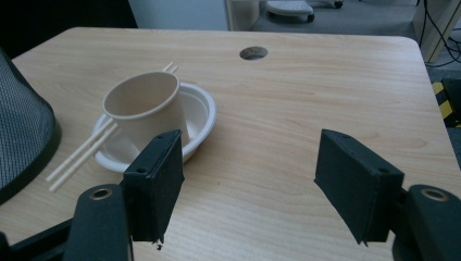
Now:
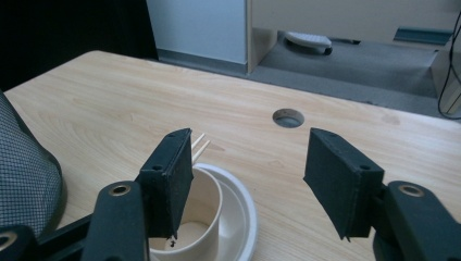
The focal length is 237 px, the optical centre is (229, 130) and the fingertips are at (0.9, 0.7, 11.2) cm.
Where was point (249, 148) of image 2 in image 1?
[218, 79]
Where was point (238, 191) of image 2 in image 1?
[203, 98]
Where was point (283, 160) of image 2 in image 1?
[247, 82]
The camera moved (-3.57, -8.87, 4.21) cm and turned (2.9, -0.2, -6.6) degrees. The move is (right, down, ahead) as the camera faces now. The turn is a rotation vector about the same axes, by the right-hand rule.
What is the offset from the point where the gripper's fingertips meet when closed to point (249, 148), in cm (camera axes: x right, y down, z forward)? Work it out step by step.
Same point in image 1: (218, 79)
Lens distortion: small
Corrected for the turn = (218, 79) rotated by (-2.9, 0.2, 6.6) degrees = (224, 91)
Parallax in y = 91 - 148 = -57 px
Pixels from centre = 91 - 130 = -39 px
Depth = (focal length × move down - pixels from centre × move ahead) / parallax = (237 × (-8.87) - (-39) × 4.21) / (-57) = (-2102.19 - (-164.19)) / (-57) = -1938 / (-57) = 34.0 cm
Right of the camera = (x - centre x) × depth / focal length = (249 - 229) × 34.0 / 237 = 2.9 cm
Down from the camera = (y - centre y) × depth / focal length = (148 - 130) × 34.0 / 237 = 2.6 cm
Offset = (right, down, depth) - fingertips = (2.9, 2.6, 34.0) - (0.9, 0.7, 11.2) = (2.0, 1.9, 22.8) cm
Between the fingers? no
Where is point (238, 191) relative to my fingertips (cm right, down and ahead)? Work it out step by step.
Same point in image 1: (203, 98)
Lens distortion: small
Corrected for the turn = (203, 98) rotated by (-2.9, 0.2, 6.6) degrees = (207, 107)
Parallax in y = 107 - 191 = -84 px
Pixels from centre = 107 - 130 = -23 px
Depth = (focal length × move down - pixels from centre × move ahead) / parallax = (237 × (-8.87) - (-23) × 4.21) / (-84) = (-2102.19 - (-96.83)) / (-84) = -2005.36 / (-84) = 23.9 cm
Right of the camera = (x - centre x) × depth / focal length = (238 - 229) × 23.9 / 237 = 0.9 cm
Down from the camera = (y - centre y) × depth / focal length = (191 - 130) × 23.9 / 237 = 6.2 cm
Offset = (right, down, depth) - fingertips = (0.9, 6.2, 23.9) - (0.9, 0.7, 11.2) = (0.0, 5.5, 12.7) cm
Between the fingers? no
